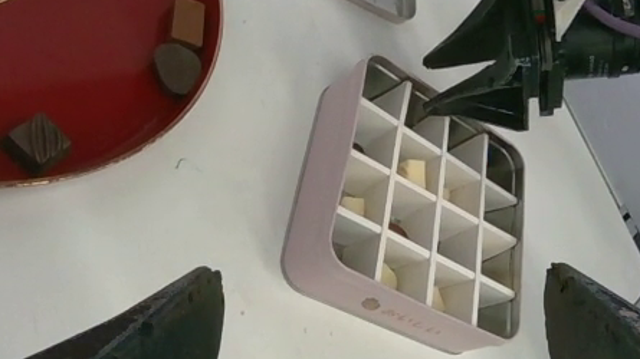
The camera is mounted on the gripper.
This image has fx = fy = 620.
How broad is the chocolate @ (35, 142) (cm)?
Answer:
2.8 cm.
